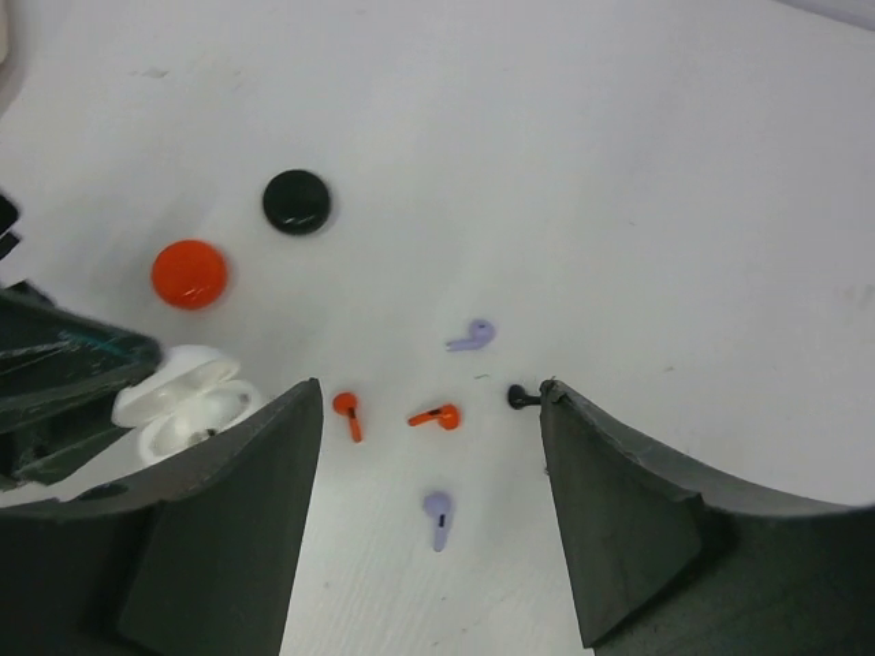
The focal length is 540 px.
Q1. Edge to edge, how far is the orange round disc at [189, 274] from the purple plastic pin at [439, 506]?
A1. 190 millimetres.

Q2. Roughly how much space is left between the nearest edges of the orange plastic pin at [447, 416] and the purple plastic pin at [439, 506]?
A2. 39 millimetres.

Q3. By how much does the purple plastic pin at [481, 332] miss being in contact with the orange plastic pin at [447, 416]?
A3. 37 millimetres.

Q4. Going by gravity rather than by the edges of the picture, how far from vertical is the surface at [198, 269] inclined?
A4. 84 deg.

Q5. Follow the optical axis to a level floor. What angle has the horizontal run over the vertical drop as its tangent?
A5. 16 deg.

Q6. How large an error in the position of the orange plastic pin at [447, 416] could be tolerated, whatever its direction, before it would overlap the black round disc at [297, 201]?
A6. 145 millimetres.

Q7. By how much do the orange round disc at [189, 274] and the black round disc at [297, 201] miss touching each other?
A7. 39 millimetres.

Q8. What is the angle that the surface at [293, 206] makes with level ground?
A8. 2 deg.

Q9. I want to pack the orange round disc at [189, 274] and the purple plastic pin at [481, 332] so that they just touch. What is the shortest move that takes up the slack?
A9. 155 millimetres.

